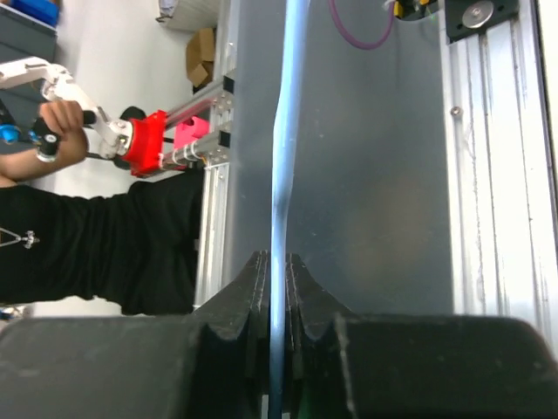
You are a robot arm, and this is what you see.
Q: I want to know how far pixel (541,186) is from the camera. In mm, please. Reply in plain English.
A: The estimated depth of pixel (541,186) from the camera is 312 millimeters.
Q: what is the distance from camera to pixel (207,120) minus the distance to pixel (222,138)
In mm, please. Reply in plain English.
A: Seen from the camera, pixel (207,120) lies further off than pixel (222,138) by about 111 millimeters.
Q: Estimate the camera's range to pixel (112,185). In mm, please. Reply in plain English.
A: Pixel (112,185) lies at roughly 2112 millimeters from the camera.
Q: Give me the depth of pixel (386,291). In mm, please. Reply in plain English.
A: Pixel (386,291) has a depth from the camera of 404 millimeters.
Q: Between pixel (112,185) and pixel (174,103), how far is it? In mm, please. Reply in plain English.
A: The distance of pixel (174,103) from pixel (112,185) is about 710 millimeters.
